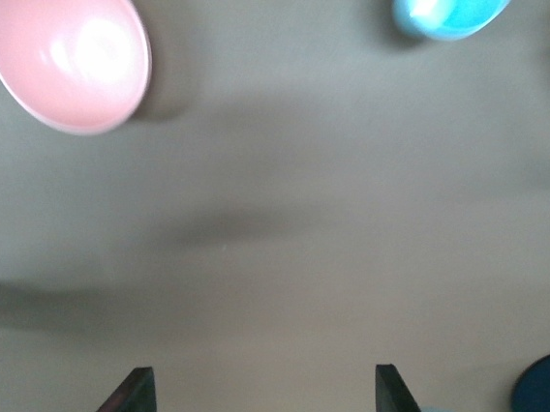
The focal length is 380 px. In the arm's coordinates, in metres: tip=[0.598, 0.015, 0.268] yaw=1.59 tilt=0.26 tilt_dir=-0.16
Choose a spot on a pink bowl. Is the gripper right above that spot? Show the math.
Pink bowl: at (71, 58)
Going straight down, the gripper lands at: (290, 200)
Offset right in the image ≈ -0.209 m
Offset up in the image ≈ 0.147 m
Image right, in the arm's axes = (cos(yaw), sin(yaw)) = (cos(1.59), sin(1.59)) = (-0.019, 1.000)
Image up, in the arm's axes = (-sin(yaw), cos(yaw)) = (-1.000, -0.019)
Move = offset right * image right + offset up * image up = -0.209 * (-0.019, 1.000) + 0.147 * (-1.000, -0.019) = (-0.143, -0.212) m
New position = tip + move = (0.598, 0.015) + (-0.143, -0.212) = (0.455, -0.197) m
Length of the move = sqrt((-0.143)^2 + (-0.212)^2) = 0.256 m
Lined up (within 0.02 m)? 0.256 >= 0.02, so no
